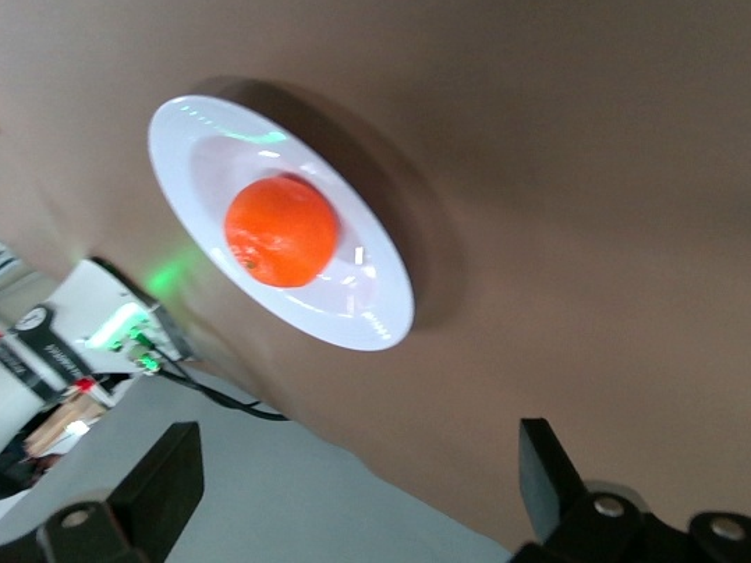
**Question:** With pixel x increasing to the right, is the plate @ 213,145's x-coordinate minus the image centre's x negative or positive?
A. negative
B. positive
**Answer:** A

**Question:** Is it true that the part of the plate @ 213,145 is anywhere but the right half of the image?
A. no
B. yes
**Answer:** B

